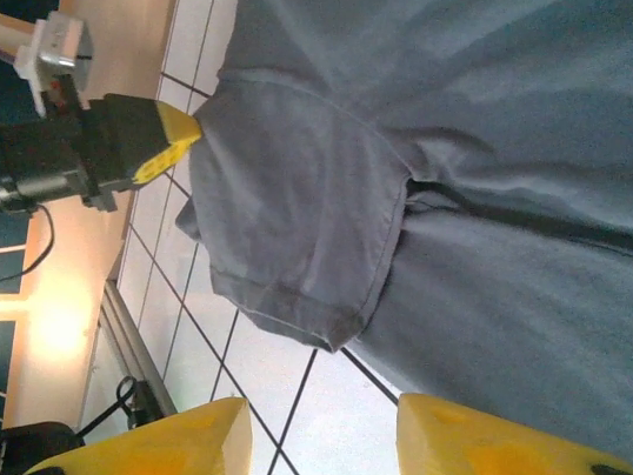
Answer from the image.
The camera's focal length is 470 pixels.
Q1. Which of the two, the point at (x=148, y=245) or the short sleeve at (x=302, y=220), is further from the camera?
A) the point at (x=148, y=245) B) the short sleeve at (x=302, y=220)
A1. A

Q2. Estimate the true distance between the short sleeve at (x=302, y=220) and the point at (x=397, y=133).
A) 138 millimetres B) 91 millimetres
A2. B

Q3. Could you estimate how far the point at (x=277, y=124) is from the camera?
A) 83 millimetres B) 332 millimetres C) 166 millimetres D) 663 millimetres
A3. B

